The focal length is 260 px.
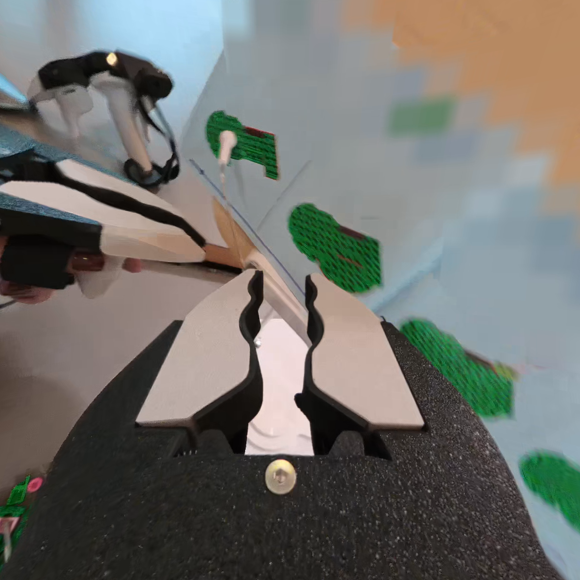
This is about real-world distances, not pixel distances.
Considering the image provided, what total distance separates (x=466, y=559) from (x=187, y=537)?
0.043 metres

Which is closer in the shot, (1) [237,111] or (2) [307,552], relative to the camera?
(2) [307,552]

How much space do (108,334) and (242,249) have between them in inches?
6.92

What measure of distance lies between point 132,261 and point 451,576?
0.581 feet

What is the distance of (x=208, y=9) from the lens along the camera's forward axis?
1.066m

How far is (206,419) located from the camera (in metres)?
0.062

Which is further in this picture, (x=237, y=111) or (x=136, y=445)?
(x=237, y=111)

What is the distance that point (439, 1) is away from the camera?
0.416ft

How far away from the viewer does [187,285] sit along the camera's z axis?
0.337 metres

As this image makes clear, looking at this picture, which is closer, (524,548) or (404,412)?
(524,548)

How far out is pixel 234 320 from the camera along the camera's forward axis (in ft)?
0.302

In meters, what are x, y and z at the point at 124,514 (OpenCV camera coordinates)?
(-0.028, 0.038, 0.043)

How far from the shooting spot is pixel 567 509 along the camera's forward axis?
0.143 m

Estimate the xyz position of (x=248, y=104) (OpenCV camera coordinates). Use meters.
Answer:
(-0.027, -0.119, 0.171)

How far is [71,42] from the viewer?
43.0 centimetres

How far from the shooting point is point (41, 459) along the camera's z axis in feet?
0.610

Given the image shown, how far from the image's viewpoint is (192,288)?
337mm

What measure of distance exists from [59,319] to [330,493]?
298 millimetres

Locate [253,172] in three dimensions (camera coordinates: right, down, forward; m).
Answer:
(-0.024, -0.078, 0.175)

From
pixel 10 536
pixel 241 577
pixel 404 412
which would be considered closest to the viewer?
pixel 241 577

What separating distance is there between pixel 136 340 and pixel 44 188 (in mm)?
179

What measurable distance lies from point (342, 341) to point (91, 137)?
1.379 ft

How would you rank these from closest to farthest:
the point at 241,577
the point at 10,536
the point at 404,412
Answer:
the point at 241,577
the point at 404,412
the point at 10,536
